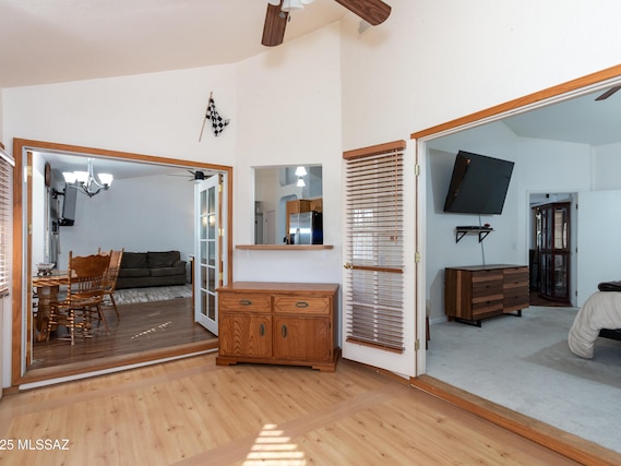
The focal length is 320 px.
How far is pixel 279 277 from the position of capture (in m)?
3.54

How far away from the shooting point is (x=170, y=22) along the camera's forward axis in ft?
8.39

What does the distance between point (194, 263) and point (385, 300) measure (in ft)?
9.48

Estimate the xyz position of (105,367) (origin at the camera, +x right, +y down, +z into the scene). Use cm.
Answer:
(-189, 124, 306)

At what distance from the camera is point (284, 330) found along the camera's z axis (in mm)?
3020

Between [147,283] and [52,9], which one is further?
[147,283]

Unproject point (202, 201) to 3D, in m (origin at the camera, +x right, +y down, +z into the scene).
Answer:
(-1.44, -0.42, 4.38)

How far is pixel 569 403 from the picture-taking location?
226cm

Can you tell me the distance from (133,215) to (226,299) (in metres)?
7.15

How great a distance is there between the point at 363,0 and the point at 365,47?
105cm

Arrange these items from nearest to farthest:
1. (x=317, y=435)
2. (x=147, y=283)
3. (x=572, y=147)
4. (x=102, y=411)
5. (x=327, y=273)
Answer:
(x=317, y=435) → (x=102, y=411) → (x=327, y=273) → (x=572, y=147) → (x=147, y=283)

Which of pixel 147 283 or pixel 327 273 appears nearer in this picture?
pixel 327 273

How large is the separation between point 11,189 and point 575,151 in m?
7.55

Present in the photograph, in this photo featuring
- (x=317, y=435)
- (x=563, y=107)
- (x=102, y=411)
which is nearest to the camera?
(x=317, y=435)

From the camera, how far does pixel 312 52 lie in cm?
347

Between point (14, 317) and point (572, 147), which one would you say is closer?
point (14, 317)

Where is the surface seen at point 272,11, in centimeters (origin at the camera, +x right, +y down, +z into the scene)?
(-24, -141, 206)

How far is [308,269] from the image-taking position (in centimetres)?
347

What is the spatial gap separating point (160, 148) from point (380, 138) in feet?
7.09

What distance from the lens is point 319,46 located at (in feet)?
11.3

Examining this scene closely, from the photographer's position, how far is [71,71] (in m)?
2.74

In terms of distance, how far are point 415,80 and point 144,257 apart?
8.06 metres

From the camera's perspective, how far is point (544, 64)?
182 cm
